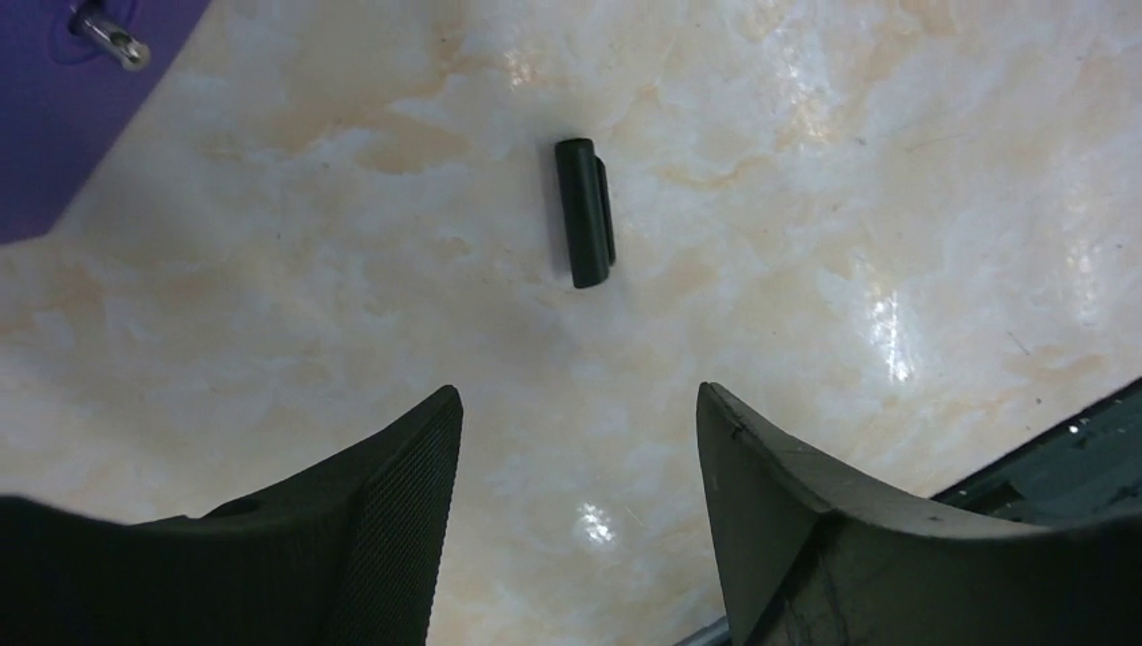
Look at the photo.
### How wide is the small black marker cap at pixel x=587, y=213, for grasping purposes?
0.5 inches

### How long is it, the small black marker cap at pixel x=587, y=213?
1.6 inches

